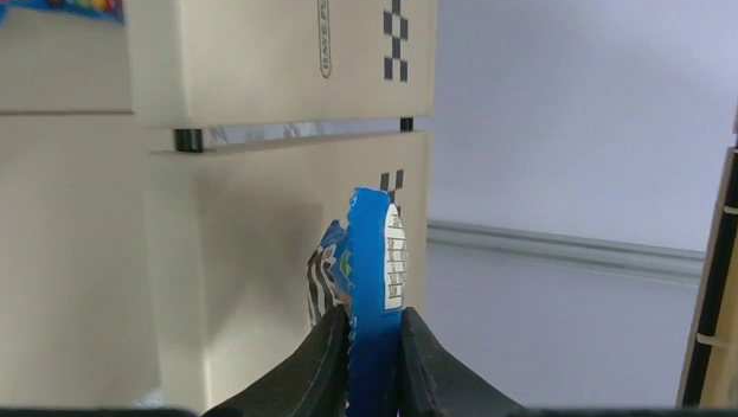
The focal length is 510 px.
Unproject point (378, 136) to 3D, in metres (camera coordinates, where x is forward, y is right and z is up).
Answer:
(0.298, 0.005, 0.041)

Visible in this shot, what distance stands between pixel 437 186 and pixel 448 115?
11.5 cm

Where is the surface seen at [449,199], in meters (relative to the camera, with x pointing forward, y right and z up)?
(0.725, 0.113, 0.012)

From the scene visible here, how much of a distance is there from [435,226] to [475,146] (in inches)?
5.84

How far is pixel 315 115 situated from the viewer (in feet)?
0.753

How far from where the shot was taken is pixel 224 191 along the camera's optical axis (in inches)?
6.93

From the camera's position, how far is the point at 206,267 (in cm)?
17.0

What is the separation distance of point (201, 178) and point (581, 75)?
49.1 centimetres

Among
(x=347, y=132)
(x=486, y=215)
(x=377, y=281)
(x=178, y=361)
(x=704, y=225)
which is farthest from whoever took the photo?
(x=486, y=215)

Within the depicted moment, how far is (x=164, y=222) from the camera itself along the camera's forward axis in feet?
0.552

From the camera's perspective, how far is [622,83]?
537 mm

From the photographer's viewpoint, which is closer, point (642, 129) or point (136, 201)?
point (136, 201)

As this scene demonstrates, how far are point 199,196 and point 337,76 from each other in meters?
0.107

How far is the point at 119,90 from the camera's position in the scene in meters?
0.372

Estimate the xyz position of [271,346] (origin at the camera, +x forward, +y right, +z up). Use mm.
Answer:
(213, -41, -58)

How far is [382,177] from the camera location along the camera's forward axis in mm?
308

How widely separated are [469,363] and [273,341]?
0.435 meters

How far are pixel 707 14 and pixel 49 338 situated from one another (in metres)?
0.601

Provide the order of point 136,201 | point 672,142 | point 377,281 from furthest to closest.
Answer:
1. point 672,142
2. point 136,201
3. point 377,281

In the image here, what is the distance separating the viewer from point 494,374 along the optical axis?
581 mm

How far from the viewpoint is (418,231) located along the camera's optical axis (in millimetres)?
377

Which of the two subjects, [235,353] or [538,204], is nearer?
[235,353]
